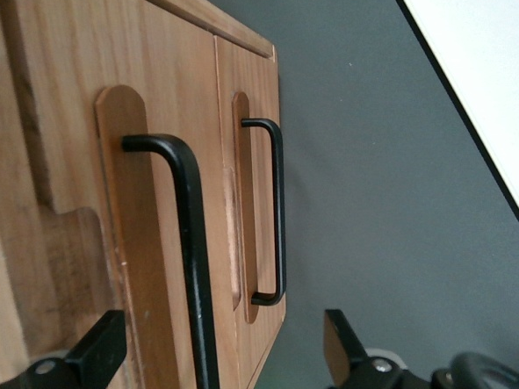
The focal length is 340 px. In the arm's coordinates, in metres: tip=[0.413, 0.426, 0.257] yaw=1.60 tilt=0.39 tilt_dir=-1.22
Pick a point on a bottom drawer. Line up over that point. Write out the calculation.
Bottom drawer: pixel (247, 86)
Spot straight below the gripper: (319, 188)
Error right in the image: about -0.050 m
Error up in the image: about 0.113 m
Image right, in the arm's axes = (cos(yaw), sin(yaw)) = (cos(1.60), sin(1.60)) = (-0.029, 1.000)
Image up, in the arm's axes = (-sin(yaw), cos(yaw)) = (-1.000, -0.029)
Move = error right * image right + error up * image up = -0.050 * (-0.029, 1.000) + 0.113 * (-1.000, -0.029) = (-0.112, -0.053) m
Goal = tip + move = (0.413, 0.426) + (-0.112, -0.053) = (0.301, 0.373) m
Distance to move = sqrt((-0.112)^2 + (-0.053)^2) = 0.124 m
Already lined up (within 0.02 m)? 0.124 >= 0.02, so no
